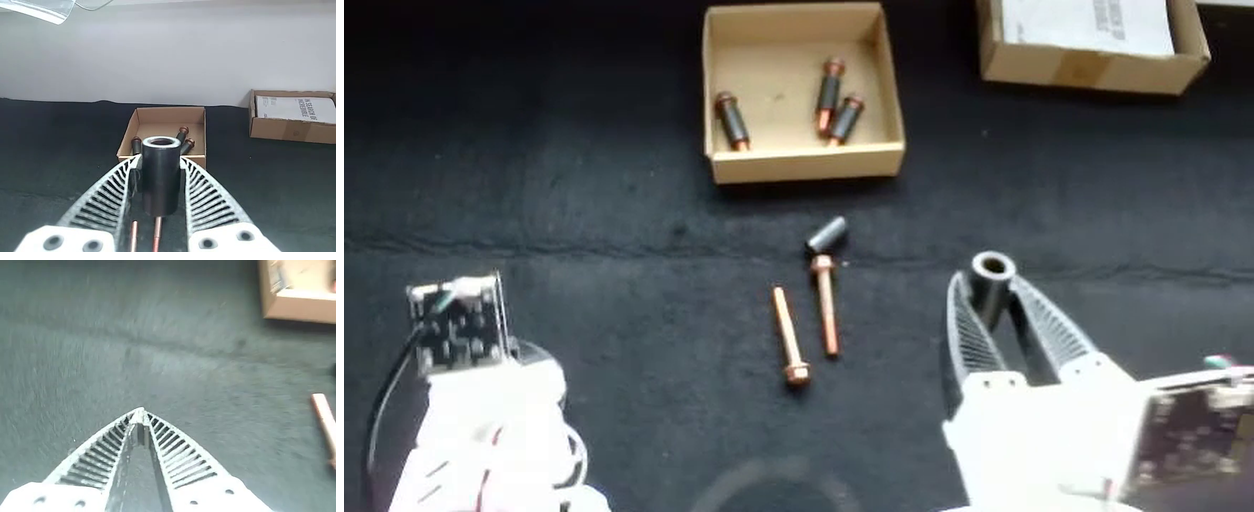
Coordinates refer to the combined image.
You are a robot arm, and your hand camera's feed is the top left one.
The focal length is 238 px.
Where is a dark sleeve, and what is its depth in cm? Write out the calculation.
Location: (161, 175)
Opposite edges: (160, 216), (161, 136)
Apparent size = sqrt((161 - 160)^2 + (216 - 136)^2) = 80 px
Physical size ≈ 4.1 cm
Depth = focal length * physical size / apparent size = 238 * 4.1 / 80 = 12.2 cm
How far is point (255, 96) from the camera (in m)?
0.545
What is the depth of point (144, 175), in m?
0.120
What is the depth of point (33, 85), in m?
0.688
